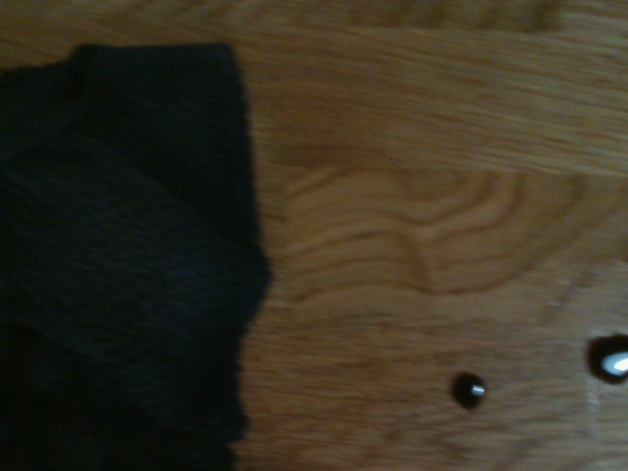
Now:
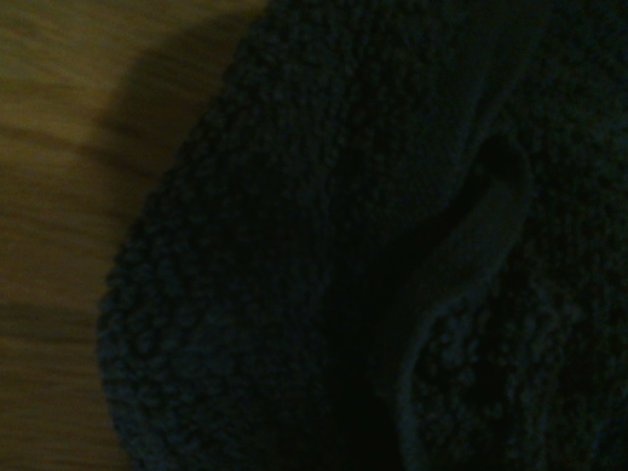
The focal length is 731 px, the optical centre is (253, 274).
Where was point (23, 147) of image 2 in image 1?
out of view
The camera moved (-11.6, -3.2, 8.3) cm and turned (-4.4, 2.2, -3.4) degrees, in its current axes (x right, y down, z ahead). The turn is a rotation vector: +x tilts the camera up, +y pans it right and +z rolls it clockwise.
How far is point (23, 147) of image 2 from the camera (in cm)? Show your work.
Match in image 1: out of view, so can't triangulate
Estimated depth ≈ 14.5 cm
